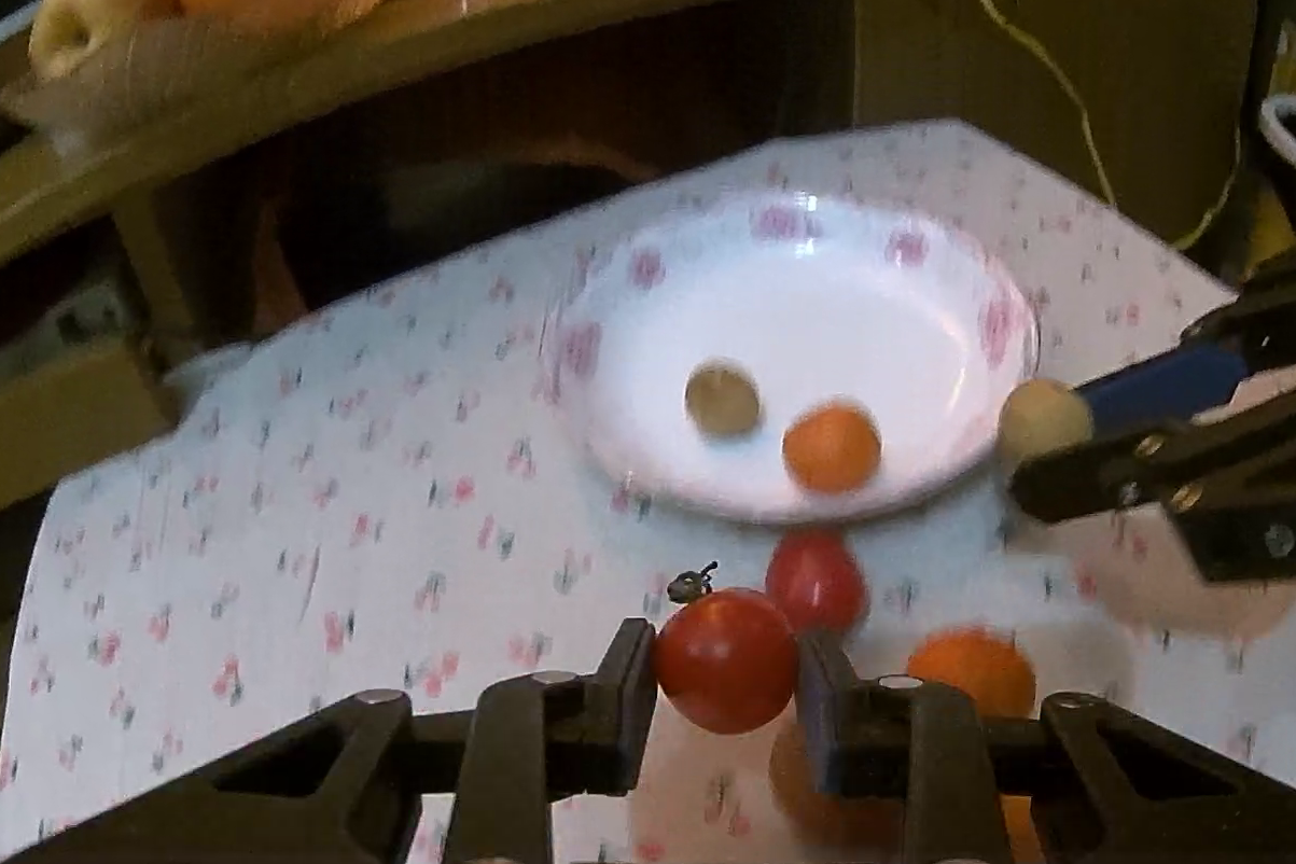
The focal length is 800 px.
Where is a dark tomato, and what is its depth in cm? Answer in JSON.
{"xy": [727, 652], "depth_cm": 14.2}
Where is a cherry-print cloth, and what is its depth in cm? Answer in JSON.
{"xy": [374, 502], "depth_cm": 28.4}
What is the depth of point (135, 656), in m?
0.23
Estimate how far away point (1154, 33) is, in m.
0.49
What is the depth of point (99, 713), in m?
0.21
